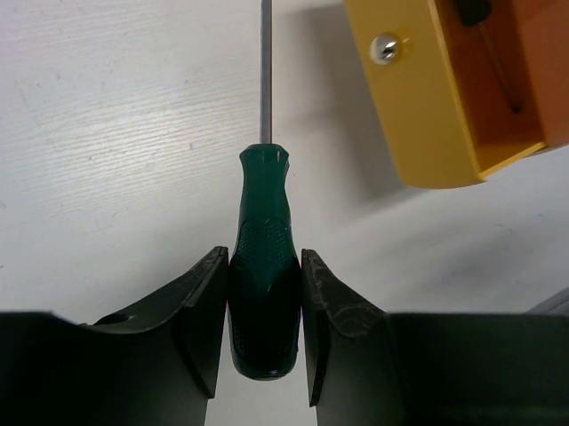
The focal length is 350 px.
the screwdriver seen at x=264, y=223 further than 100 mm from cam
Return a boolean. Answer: true
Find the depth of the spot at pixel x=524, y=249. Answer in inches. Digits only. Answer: 19.9
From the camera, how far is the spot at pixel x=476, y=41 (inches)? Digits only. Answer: 12.8
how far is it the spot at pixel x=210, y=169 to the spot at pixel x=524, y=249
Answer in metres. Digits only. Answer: 0.465
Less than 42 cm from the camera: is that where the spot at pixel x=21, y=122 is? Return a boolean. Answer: true
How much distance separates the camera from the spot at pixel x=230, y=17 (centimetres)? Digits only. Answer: 34.8
